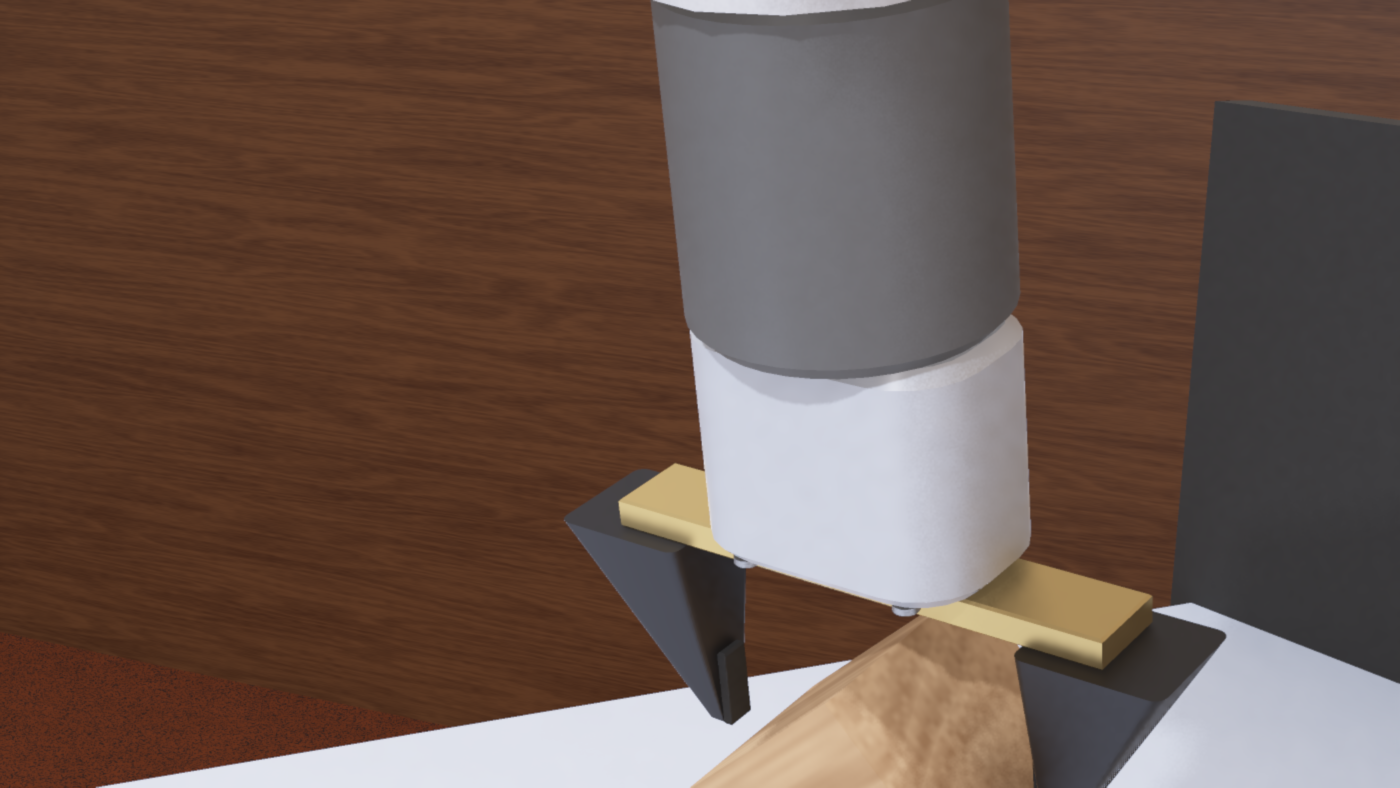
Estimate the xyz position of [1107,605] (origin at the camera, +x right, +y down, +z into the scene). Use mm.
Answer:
(68, 35, 387)

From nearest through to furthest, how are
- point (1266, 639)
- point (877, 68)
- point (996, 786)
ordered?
point (877, 68) → point (996, 786) → point (1266, 639)

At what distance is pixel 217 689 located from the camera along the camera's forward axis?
11.372ft

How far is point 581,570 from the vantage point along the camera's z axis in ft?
10.553

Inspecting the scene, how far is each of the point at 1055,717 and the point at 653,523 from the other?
0.088m

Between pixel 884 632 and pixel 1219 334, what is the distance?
6.990 ft

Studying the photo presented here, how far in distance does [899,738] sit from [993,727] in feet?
0.073

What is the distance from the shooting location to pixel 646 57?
9.968 ft

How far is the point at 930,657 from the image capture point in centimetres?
42.0

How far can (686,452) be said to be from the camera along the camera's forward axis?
311.6 centimetres

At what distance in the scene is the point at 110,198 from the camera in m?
3.443

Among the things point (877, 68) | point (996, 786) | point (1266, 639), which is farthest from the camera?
point (1266, 639)

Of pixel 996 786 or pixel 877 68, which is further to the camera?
pixel 996 786

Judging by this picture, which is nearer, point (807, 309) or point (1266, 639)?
point (807, 309)

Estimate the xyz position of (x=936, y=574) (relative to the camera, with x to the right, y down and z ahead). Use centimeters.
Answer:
(3.9, 3.0, 38.6)

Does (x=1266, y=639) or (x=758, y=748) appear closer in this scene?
(x=758, y=748)

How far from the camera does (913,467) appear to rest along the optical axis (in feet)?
1.237

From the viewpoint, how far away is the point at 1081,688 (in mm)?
379

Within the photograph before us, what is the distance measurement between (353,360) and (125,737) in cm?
61.9

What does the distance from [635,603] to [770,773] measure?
47mm

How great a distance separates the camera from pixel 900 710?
0.410m

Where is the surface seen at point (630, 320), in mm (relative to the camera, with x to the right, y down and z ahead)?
(-94, -99, 3116)

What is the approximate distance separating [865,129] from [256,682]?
10.656 ft
